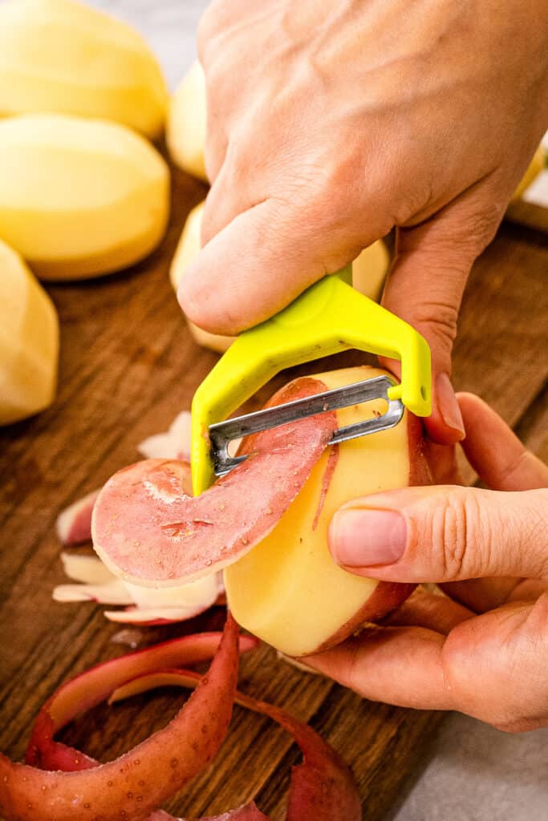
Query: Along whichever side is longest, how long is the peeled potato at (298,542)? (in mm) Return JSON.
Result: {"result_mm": 77}
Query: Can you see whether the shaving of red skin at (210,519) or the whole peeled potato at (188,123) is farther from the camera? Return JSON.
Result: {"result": "whole peeled potato"}
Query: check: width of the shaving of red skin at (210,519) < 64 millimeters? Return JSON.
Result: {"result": true}
